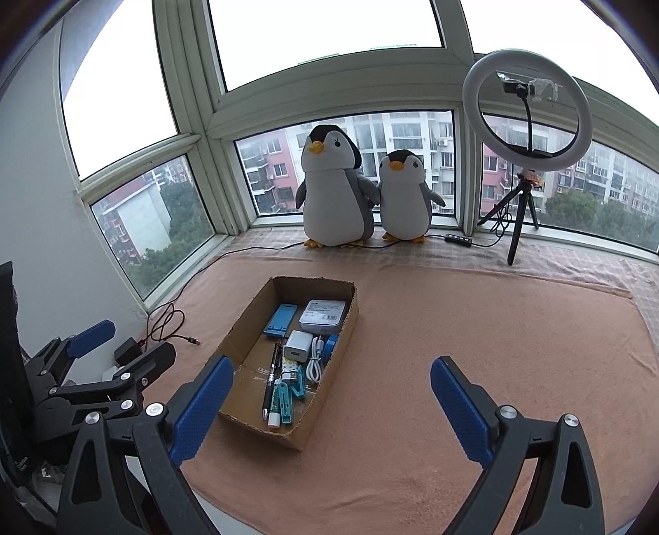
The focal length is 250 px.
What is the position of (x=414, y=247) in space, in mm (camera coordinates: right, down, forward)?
(197, -90, 576)

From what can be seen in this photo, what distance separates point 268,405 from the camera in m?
0.313

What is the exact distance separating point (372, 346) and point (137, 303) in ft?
1.856

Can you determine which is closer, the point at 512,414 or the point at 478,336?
the point at 512,414

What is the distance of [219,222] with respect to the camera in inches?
31.26

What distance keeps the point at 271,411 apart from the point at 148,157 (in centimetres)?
65.6

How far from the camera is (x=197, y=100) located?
0.539m

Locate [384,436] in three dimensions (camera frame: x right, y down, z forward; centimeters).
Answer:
(6.6, 18.8, 27.2)

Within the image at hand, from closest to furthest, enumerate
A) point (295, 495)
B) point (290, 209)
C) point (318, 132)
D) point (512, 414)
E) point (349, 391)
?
point (512, 414), point (295, 495), point (349, 391), point (318, 132), point (290, 209)

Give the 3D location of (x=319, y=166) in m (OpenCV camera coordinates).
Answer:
(-0.025, -0.264, 0.523)

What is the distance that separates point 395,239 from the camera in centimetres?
61.4

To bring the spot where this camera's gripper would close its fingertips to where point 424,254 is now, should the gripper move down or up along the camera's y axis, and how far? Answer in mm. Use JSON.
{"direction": "up", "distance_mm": 107}

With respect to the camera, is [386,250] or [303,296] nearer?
[303,296]

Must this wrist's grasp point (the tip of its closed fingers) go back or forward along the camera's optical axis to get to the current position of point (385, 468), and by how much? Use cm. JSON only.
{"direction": "forward", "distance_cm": 10.9}

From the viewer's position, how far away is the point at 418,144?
1.756 feet

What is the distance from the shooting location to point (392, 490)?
214mm

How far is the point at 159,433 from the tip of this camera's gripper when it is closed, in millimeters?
92

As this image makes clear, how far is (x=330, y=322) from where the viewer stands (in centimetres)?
38.8

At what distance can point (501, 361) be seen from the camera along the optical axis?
0.308 m

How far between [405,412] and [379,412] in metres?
0.033

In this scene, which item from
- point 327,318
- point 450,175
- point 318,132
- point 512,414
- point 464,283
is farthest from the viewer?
point 450,175

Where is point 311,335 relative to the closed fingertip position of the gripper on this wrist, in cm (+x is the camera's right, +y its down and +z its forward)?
(-3.2, 4.2, 26.3)

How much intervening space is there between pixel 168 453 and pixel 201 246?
0.821m

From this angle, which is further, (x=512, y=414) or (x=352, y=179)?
(x=352, y=179)

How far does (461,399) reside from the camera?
76 millimetres

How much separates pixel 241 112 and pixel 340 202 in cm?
38.8

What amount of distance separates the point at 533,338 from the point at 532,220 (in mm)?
376
